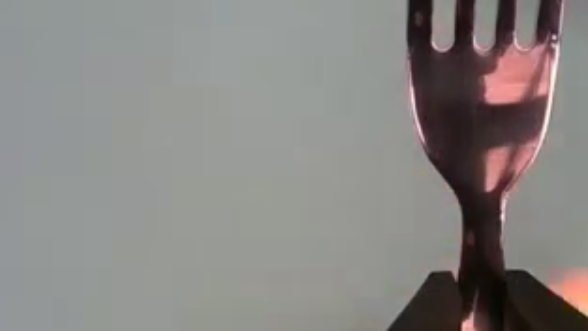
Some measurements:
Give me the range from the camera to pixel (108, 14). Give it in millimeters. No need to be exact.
Around 231 mm
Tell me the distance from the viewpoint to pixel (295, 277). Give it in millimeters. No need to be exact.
Around 197 mm
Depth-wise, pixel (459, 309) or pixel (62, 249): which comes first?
Pixel (459, 309)
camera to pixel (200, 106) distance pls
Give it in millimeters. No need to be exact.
Around 218 mm
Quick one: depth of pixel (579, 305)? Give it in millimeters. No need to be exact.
Around 175 mm
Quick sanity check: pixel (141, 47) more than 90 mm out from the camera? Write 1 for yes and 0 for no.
1
